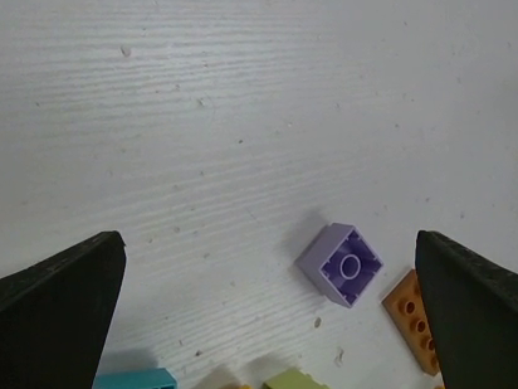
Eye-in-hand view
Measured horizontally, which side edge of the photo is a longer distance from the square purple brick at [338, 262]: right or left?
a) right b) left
b) left

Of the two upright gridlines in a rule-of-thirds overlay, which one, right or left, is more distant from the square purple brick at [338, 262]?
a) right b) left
b) left

